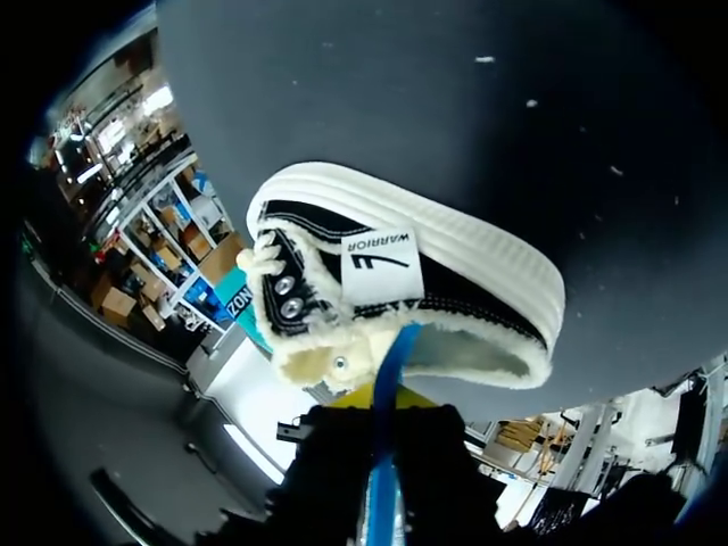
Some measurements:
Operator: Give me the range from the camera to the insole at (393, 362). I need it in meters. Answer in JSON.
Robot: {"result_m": 0.099}
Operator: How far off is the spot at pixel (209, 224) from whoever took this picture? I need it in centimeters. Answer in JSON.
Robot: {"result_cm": 189.9}
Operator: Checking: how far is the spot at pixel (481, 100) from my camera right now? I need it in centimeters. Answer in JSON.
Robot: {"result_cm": 6.3}
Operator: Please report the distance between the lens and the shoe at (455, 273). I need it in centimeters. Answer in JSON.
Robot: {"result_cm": 10.5}
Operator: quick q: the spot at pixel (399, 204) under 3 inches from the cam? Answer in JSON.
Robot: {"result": false}
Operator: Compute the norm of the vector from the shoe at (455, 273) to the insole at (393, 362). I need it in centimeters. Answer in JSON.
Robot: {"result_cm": 4.8}
